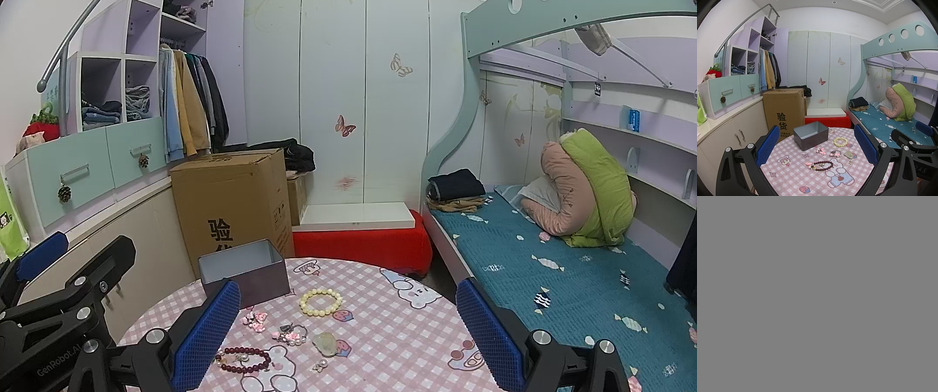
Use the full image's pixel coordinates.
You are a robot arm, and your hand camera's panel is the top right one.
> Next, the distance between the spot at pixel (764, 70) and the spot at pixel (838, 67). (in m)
1.229 m
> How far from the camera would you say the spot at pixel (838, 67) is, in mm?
1592 mm
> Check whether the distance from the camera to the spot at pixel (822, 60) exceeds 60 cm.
Yes
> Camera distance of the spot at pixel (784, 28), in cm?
127.7 cm
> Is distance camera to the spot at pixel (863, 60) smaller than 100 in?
Yes
